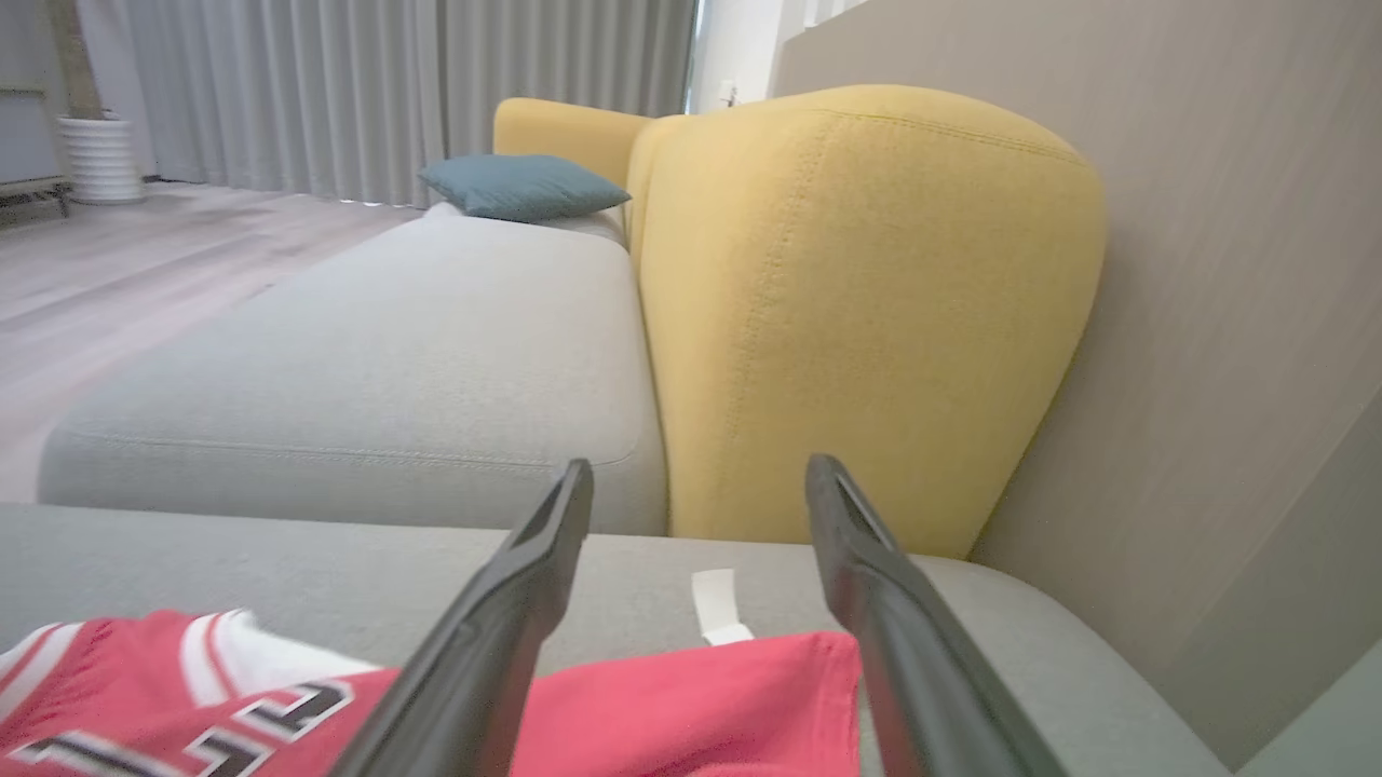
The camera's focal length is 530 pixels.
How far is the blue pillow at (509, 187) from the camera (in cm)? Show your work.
Real size ≈ 54.3 cm
Edges: (432, 186), (623, 190)
Size in pixels = √((623 − 432)² + (190 − 186)²) = 191 px
Depth = focal length × real size ÷ size in pixels = 530 × 54.3 ÷ 191 = 150.7 cm
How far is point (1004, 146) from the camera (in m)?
0.366
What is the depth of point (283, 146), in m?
2.987
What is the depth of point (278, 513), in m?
0.446
